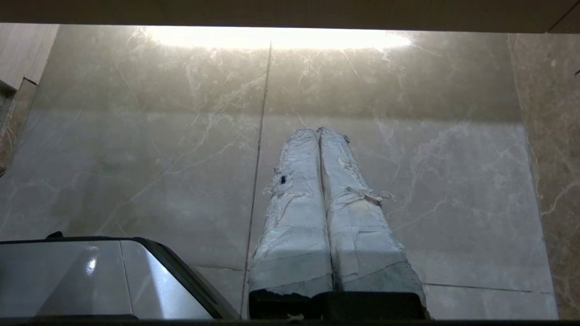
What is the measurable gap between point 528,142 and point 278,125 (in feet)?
1.605

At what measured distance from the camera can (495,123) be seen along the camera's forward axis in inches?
24.65

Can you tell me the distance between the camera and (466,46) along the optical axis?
691mm

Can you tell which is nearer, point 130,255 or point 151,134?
point 130,255

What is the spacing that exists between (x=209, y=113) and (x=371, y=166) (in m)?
0.344

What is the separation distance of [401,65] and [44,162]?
0.775m

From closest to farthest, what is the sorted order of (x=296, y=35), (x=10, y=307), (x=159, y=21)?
1. (x=10, y=307)
2. (x=159, y=21)
3. (x=296, y=35)

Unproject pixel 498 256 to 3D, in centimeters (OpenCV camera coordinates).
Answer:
(36.4, 16.2, 55.1)

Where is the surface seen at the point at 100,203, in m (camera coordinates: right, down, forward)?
(-0.365, 0.077, 0.605)

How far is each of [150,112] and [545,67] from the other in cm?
77.4

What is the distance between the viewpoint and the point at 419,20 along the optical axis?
1.529ft

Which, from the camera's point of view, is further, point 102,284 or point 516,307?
point 516,307

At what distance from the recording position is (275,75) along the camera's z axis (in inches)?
26.84

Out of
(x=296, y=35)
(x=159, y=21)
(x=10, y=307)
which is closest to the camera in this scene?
(x=10, y=307)

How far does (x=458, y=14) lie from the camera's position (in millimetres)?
452

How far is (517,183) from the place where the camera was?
0.584m

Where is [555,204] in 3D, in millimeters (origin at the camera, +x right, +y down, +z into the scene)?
(452, 71, 535)

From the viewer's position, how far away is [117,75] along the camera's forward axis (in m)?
0.687

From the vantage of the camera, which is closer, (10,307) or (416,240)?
(10,307)

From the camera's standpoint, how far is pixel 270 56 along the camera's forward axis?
0.692 metres

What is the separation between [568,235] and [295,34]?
63.1 centimetres

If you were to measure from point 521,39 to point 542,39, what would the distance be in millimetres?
58

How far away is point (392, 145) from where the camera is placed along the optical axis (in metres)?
0.628
